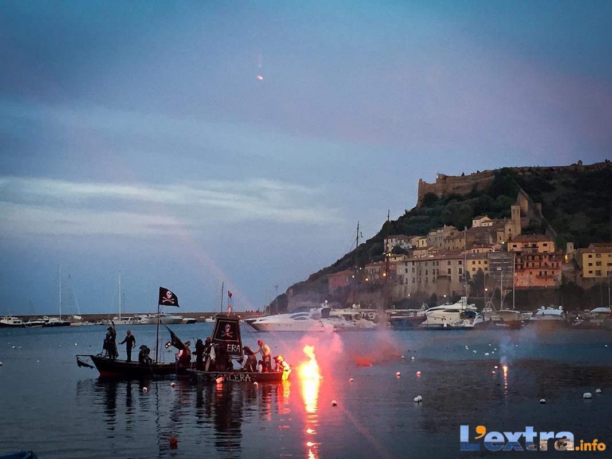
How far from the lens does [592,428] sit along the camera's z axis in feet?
81.4

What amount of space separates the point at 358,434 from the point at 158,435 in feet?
19.2

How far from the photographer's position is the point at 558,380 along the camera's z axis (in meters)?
39.3

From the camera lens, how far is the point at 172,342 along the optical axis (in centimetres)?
3894

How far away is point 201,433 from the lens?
80.7 feet

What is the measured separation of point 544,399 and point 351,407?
23.5ft

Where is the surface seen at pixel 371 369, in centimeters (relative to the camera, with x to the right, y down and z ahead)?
(383, 818, 4856)

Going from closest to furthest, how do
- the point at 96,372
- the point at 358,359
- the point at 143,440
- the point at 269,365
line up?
1. the point at 143,440
2. the point at 269,365
3. the point at 96,372
4. the point at 358,359

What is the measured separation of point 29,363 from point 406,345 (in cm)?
3357

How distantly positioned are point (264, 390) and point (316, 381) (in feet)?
18.4

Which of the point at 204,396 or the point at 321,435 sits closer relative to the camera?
the point at 321,435

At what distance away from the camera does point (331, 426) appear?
84.2 ft

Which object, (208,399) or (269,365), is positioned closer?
(208,399)

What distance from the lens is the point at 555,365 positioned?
162ft

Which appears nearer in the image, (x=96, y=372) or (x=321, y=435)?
(x=321, y=435)

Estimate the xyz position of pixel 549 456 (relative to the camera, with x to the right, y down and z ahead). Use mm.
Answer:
(6198, 5782, 21094)

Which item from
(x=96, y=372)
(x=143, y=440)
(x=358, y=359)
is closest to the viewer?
(x=143, y=440)

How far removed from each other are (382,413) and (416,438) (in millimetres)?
4902

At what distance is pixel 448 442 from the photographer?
74.6 feet

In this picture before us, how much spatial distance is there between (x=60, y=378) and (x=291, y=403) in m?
19.7

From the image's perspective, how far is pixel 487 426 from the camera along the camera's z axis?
25516 millimetres

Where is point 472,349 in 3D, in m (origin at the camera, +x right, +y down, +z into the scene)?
(13.83, 9.96, 68.75)

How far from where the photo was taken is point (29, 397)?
3641 centimetres
